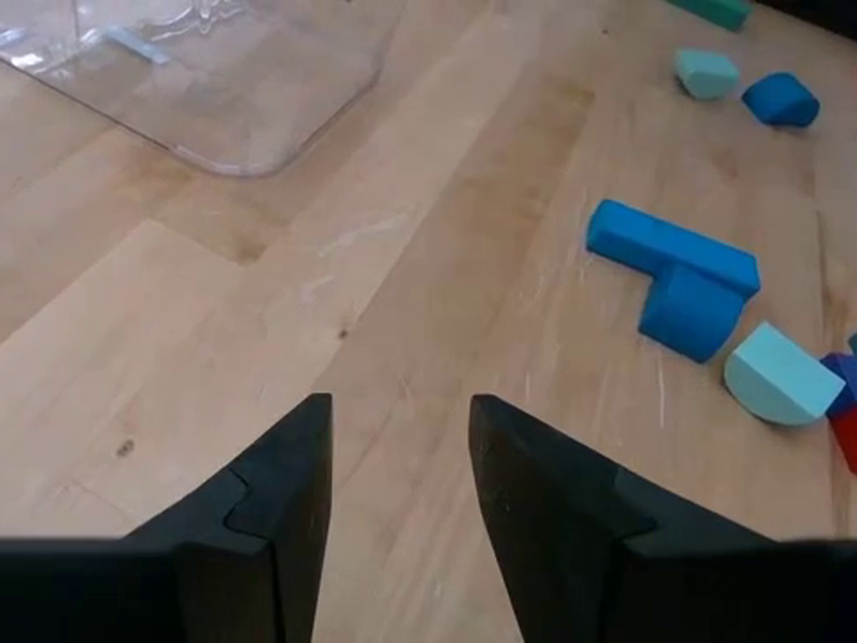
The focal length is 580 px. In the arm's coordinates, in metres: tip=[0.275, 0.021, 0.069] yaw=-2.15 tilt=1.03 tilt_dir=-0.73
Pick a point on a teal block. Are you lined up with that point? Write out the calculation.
Teal block: pixel (786, 386)
Where the gripper would land if it went straight down: (318, 552)
Error right in the image ≈ 0.174 m
Error up in the image ≈ 0.063 m
Image right, in the arm's axes = (cos(yaw), sin(yaw)) = (cos(-2.15), sin(-2.15)) = (-0.547, -0.837)
Image up, in the arm's axes = (-sin(yaw), cos(yaw)) = (0.837, -0.547)
Move = error right × image right + error up × image up = 0.174 × (-0.547, -0.837) + 0.063 × (0.837, -0.547) = (-0.042, -0.180) m
Goal = tip + move = (0.275, 0.021) + (-0.042, -0.180) = (0.233, -0.159) m
Distance to move = √((-0.042)² + (-0.180)²) = 0.185 m
Lined up (within 0.02 m)? 0.185 ≥ 0.02, so no
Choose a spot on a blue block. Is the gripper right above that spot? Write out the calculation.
Blue block: pixel (631, 238)
Where the gripper would land if it went straight down: (318, 552)
Error right in the image ≈ 0.134 m
Error up in the image ≈ 0.138 m
Image right, in the arm's axes = (cos(yaw), sin(yaw)) = (cos(-2.15), sin(-2.15)) = (-0.547, -0.837)
Image up, in the arm's axes = (-sin(yaw), cos(yaw)) = (0.837, -0.547)
Move = error right × image right + error up × image up = 0.134 × (-0.547, -0.837) + 0.138 × (0.837, -0.547) = (0.042, -0.188) m
Goal = tip + move = (0.275, 0.021) + (0.042, -0.188) = (0.317, -0.167) m
Distance to move = √(0.042² + (-0.188)²) = 0.193 m
Lined up (within 0.02 m)? 0.193 ≥ 0.02, so no
